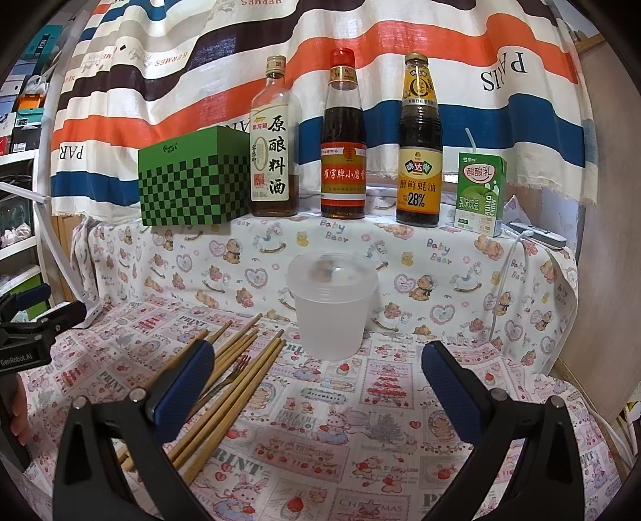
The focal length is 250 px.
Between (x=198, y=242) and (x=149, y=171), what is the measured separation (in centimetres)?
14.5

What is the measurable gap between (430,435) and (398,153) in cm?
32.9

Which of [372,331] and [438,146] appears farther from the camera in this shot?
[372,331]

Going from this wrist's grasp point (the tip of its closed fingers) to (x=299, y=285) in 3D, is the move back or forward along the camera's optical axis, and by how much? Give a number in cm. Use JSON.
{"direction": "forward", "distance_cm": 10.8}

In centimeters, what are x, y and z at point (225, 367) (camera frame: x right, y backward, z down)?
(-10.3, -24.2, 10.7)

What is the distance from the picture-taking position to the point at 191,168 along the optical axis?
277mm

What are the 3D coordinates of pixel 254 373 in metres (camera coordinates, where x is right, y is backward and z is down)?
(-0.068, -0.237, 0.109)

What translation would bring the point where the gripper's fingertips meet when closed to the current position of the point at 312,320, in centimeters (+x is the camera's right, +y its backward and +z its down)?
(-0.8, -11.7, 1.4)

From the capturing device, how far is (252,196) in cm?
33.2

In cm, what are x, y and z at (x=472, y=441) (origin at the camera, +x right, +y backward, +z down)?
(5.0, -5.4, 5.6)

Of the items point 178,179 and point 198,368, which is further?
point 178,179

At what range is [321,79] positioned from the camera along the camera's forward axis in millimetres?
276

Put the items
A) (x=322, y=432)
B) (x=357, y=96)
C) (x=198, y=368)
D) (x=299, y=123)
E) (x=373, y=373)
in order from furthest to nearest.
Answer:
(x=299, y=123) > (x=357, y=96) > (x=373, y=373) > (x=322, y=432) > (x=198, y=368)

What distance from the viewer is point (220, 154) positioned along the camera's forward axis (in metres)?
0.269

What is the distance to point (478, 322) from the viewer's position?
289 millimetres

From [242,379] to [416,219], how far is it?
27.0 centimetres

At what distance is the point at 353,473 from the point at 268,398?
0.109 meters

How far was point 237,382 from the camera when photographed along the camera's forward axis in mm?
220

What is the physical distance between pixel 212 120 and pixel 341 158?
276mm

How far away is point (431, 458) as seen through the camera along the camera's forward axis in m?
0.137

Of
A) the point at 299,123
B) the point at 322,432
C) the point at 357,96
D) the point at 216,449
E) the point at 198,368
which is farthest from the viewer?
the point at 299,123

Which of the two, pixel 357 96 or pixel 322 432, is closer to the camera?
pixel 322 432

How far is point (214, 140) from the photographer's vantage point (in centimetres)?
25.7

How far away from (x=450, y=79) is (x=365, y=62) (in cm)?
12.7

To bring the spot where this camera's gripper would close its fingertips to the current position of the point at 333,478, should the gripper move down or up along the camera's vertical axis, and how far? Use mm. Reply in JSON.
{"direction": "down", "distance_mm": 114}

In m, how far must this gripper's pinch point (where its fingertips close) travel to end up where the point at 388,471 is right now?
0.125

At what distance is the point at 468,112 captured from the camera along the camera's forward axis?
9.85 inches
